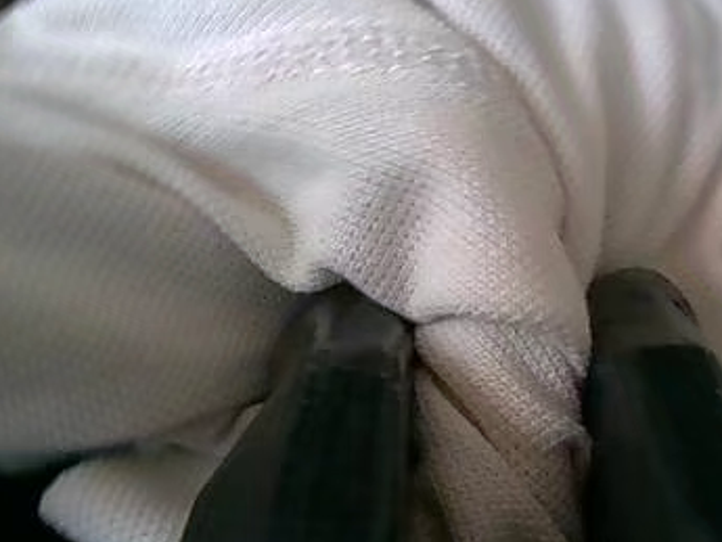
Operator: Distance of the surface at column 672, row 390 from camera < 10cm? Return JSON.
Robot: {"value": true}
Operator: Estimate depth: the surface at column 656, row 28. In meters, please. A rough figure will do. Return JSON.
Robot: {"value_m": 0.10}
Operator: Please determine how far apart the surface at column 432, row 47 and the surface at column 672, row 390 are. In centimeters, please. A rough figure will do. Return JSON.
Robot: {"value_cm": 4}
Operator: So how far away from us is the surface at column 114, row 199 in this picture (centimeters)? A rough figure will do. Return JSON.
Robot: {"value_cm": 9}
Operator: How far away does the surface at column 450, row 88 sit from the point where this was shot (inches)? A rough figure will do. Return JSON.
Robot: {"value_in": 3}
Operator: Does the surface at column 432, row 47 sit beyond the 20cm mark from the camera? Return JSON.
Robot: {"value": false}
